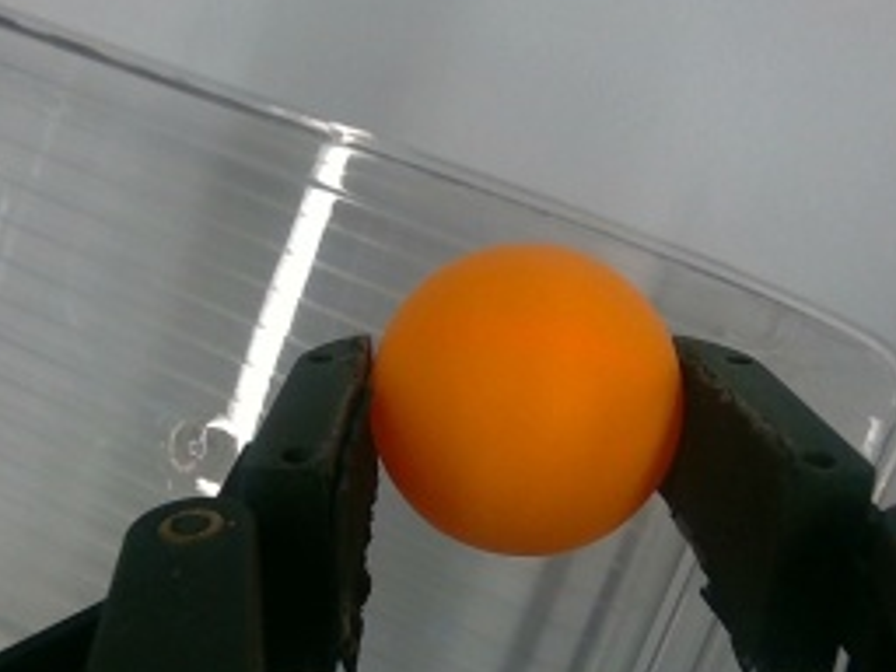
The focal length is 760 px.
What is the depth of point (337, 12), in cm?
19.7
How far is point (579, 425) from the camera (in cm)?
7.5
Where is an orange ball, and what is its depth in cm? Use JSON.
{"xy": [523, 365], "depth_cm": 7.5}
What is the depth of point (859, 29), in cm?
17.9
